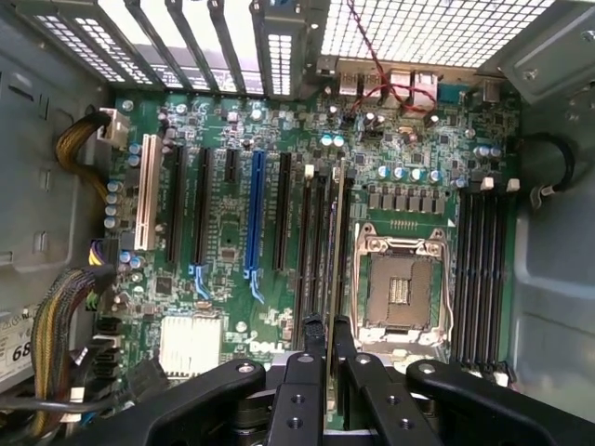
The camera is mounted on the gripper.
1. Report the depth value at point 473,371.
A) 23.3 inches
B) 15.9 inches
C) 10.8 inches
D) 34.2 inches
C
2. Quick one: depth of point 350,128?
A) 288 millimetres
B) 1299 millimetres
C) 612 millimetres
A
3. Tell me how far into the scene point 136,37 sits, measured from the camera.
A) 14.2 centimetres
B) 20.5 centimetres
B
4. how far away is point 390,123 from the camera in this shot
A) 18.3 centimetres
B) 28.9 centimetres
B
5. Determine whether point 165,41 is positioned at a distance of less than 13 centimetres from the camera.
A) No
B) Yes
A
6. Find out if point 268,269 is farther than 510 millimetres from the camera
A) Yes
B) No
B
